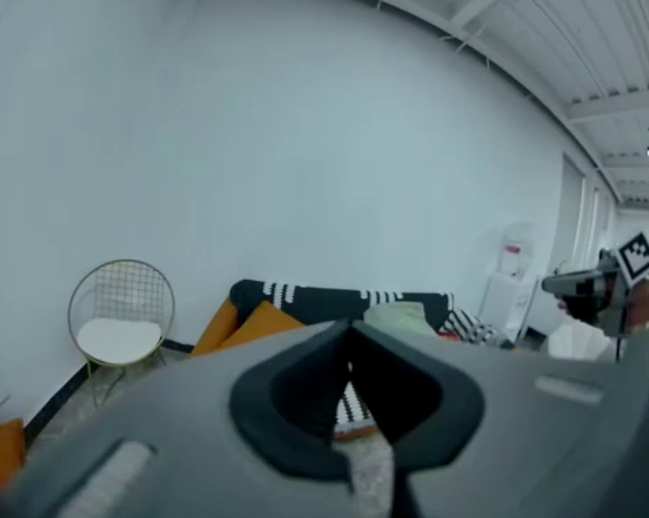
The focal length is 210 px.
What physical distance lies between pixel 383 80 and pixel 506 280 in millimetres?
2056

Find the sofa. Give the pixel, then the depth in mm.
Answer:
(306,294), 1460 mm

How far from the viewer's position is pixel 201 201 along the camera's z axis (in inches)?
47.29

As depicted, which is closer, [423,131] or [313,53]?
[313,53]

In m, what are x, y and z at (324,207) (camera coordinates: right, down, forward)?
(-0.002, -0.338, 1.331)

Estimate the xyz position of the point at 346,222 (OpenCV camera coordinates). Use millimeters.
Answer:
(149, -246, 1382)

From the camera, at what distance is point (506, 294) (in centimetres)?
157.8

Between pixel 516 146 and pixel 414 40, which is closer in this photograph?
pixel 414 40

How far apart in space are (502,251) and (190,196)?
106.03 inches

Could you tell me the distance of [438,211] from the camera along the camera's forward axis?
4.762 feet

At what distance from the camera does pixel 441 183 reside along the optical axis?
138.7cm

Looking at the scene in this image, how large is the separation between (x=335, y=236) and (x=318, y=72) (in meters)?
1.133

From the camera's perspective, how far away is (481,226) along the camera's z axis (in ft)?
5.087

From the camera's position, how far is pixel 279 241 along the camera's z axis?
4.458 feet

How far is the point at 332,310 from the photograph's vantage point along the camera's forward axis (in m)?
1.481

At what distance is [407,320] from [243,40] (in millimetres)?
2218

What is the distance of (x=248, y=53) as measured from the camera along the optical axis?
3.036 feet
